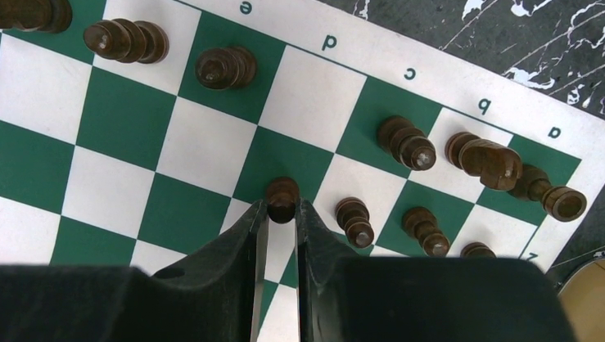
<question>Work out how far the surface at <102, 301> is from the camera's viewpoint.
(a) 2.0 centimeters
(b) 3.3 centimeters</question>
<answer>(b)</answer>
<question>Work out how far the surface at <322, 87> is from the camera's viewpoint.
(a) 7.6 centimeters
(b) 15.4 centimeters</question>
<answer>(b)</answer>
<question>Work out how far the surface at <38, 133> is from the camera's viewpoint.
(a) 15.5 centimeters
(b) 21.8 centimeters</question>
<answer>(a)</answer>
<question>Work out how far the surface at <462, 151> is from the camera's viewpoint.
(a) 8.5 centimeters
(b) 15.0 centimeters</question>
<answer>(b)</answer>
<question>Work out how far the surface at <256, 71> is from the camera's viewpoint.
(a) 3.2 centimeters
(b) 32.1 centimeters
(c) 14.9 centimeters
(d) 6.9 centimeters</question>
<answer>(c)</answer>
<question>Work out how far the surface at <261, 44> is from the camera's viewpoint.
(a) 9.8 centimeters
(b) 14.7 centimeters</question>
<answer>(b)</answer>
